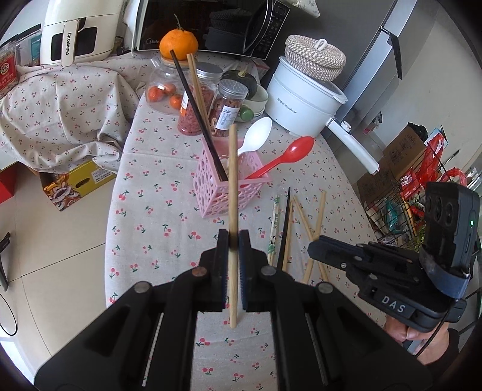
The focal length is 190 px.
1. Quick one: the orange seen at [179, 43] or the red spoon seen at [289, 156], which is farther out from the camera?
The orange
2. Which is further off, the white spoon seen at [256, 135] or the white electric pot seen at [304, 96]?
The white electric pot
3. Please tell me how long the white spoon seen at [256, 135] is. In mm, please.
54mm
